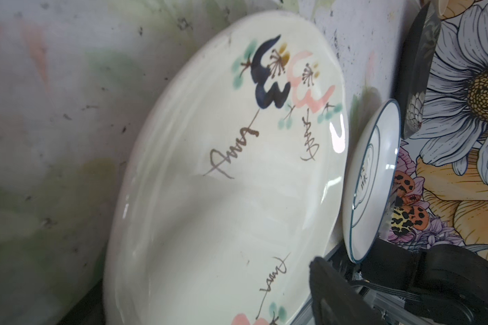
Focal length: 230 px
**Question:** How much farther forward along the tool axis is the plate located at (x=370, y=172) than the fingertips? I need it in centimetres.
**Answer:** Approx. 21.8 cm.

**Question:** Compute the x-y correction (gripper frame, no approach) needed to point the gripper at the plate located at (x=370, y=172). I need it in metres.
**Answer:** Go 0.221 m right and 0.101 m down.

